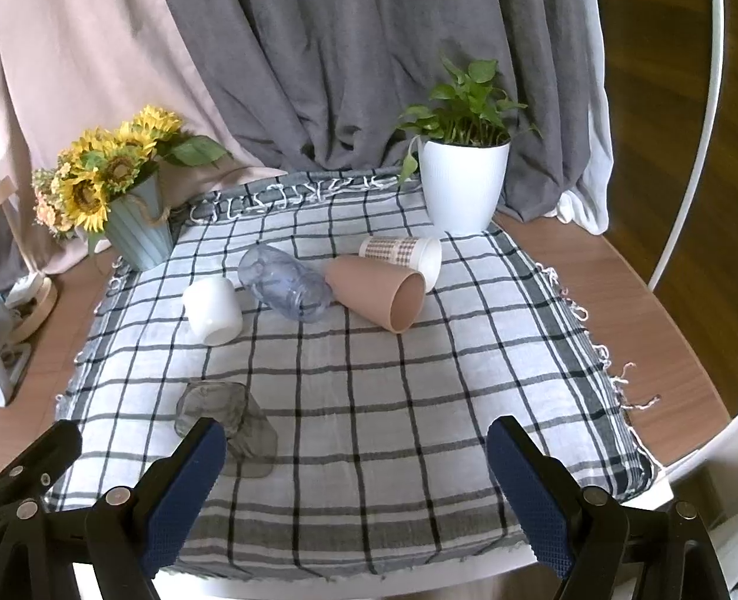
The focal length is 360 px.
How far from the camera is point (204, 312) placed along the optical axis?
38.7 cm

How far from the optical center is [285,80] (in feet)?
1.683

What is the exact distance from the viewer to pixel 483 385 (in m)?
0.356

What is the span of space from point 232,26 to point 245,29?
22mm

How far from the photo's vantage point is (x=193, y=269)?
0.548 meters

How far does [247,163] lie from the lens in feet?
2.187

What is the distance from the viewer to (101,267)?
23.94 inches

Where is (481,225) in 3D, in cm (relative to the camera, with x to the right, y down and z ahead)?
(17.8, -11.9, 55.1)

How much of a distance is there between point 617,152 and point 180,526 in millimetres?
672

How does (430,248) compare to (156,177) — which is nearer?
(430,248)

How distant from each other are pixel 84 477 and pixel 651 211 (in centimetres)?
83.8

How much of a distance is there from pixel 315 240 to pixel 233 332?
0.720 feet

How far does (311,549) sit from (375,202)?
55.7 centimetres

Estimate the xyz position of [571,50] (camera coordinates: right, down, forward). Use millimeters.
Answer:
(300, -372, 378)

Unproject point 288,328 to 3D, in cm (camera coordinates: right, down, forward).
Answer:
(-9.9, 3.4, 43.6)

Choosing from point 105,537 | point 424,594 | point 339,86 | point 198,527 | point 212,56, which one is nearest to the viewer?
point 105,537

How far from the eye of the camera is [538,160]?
1.702 feet

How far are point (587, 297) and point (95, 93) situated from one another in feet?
2.898

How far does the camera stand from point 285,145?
0.604 metres

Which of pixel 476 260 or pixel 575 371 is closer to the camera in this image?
pixel 575 371

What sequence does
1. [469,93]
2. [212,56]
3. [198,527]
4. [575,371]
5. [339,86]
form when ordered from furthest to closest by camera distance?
[339,86]
[212,56]
[469,93]
[575,371]
[198,527]

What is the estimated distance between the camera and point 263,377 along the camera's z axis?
38.4 centimetres

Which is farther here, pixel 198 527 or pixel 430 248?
pixel 430 248
